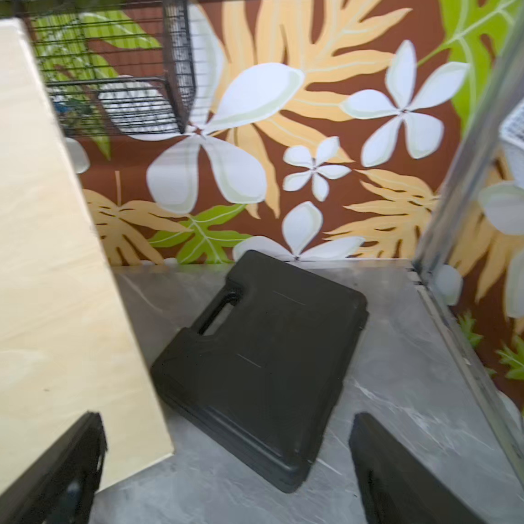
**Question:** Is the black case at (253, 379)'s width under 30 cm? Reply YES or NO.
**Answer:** YES

